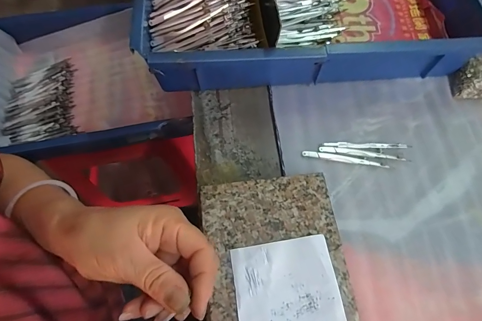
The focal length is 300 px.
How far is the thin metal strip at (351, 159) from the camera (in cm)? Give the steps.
Edges: (302, 151), (388, 165)
Actual span ≈ 10.4 cm
Apparent span = sqrt((388 - 302)^2 + (165 - 151)^2) = 87 px
Distance = focal length * actual span / apparent span = 300 * 10.4 / 87 = 35.9 cm
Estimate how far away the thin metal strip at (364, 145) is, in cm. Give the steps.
Edges: (321, 144), (408, 147)
Actual span ≈ 10.5 cm
Apparent span = sqrt((408 - 321)^2 + (147 - 144)^2) = 87 px
Distance = focal length * actual span / apparent span = 300 * 10.5 / 87 = 36.2 cm
